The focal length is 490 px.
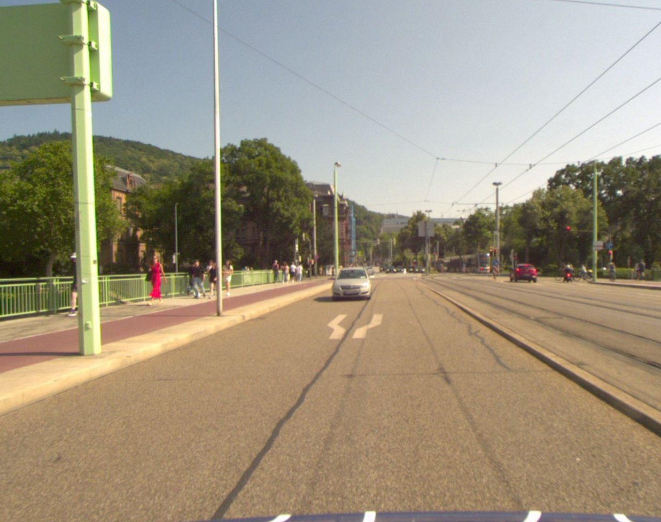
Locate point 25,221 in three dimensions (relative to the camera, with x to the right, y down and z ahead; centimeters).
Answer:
(-3037, -390, 5219)

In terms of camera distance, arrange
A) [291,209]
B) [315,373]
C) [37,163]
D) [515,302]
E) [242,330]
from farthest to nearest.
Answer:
[291,209] > [37,163] > [515,302] > [242,330] > [315,373]

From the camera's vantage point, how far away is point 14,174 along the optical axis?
49.6 meters

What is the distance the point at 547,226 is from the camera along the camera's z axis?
66903mm

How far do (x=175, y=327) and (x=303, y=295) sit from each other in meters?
12.1

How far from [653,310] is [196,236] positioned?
206 ft

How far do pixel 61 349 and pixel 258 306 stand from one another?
898 centimetres

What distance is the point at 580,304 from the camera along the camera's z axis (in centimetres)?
1645

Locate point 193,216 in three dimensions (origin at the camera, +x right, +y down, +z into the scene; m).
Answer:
(-19.34, -6.44, 72.75)

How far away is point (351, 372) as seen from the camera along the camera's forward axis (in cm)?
758

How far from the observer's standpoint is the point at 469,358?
8.27 metres

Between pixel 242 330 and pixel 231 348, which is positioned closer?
pixel 231 348

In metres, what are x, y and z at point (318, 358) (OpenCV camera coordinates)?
(-0.15, 1.77, 8.83)

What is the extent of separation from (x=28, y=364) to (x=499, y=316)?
11.1 metres

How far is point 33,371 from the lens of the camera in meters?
7.58

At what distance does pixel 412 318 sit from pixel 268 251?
196ft

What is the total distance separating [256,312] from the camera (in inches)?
641

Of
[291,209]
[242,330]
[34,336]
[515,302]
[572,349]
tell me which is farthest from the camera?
[291,209]

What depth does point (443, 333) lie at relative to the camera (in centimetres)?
1124

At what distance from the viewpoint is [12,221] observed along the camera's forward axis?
52.1 metres

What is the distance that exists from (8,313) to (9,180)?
4376 cm

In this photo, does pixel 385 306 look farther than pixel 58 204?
No

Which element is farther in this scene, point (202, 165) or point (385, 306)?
point (202, 165)
